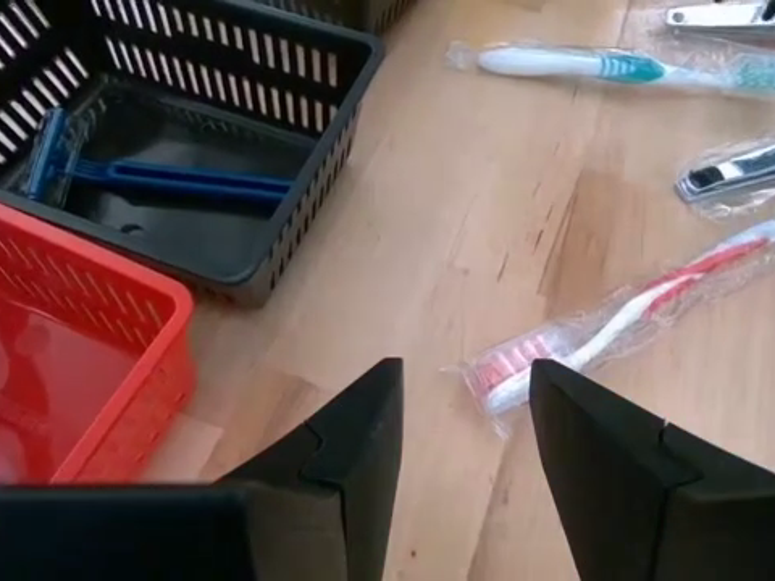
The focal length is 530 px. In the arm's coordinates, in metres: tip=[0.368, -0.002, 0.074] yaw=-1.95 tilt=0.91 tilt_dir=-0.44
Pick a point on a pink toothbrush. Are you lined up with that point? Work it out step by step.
Pink toothbrush: at (630, 315)
Going straight down, the gripper lands at: (434, 475)
Error right in the image ≈ 0.079 m
Error up in the image ≈ 0.062 m
Image right, in the arm's axes = (cos(yaw), sin(yaw)) = (cos(-1.95), sin(-1.95)) = (-0.370, -0.929)
Image up, in the arm's axes = (-sin(yaw), cos(yaw)) = (0.929, -0.370)
Move = error right · image right + error up · image up = 0.079 · (-0.370, -0.929) + 0.062 · (0.929, -0.370) = (0.028, -0.096) m
New position = tip + move = (0.368, -0.002) + (0.028, -0.096) = (0.396, -0.098) m
Length of the move = √(0.028² + (-0.096)²) = 0.100 m
Lined up (within 0.02 m)? 0.100 ≥ 0.02, so no
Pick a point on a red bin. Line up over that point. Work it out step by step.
Red bin: at (47, 349)
Going straight down, the gripper lands at: (434, 475)
Error right in the image ≈ -0.138 m
Error up in the image ≈ 0.040 m
Image right, in the arm's axes = (cos(yaw), sin(yaw)) = (cos(-1.95), sin(-1.95)) = (-0.370, -0.929)
Image up, in the arm's axes = (-sin(yaw), cos(yaw)) = (0.929, -0.370)
Move = error right · image right + error up · image up = -0.138 · (-0.370, -0.929) + 0.040 · (0.929, -0.370) = (0.088, 0.113) m
New position = tip + move = (0.368, -0.002) + (0.088, 0.113) = (0.456, 0.111) m
Length of the move = √(0.088² + 0.113²) = 0.143 m
Lined up before the move (within 0.02 m)? 0.143 ≥ 0.02, so no
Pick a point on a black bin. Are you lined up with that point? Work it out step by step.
Black bin: at (225, 242)
Going straight down, the gripper lands at: (434, 475)
Error right in the image ≈ -0.084 m
Error up in the image ≈ 0.087 m
Image right, in the arm's axes = (cos(yaw), sin(yaw)) = (cos(-1.95), sin(-1.95)) = (-0.370, -0.929)
Image up, in the arm's axes = (-sin(yaw), cos(yaw)) = (0.929, -0.370)
Move = error right · image right + error up · image up = -0.084 · (-0.370, -0.929) + 0.087 · (0.929, -0.370) = (0.112, 0.046) m
New position = tip + move = (0.368, -0.002) + (0.112, 0.046) = (0.480, 0.044) m
Length of the move = √(0.112² + 0.046²) = 0.121 m
Lined up (within 0.02 m)? 0.121 ≥ 0.02, so no
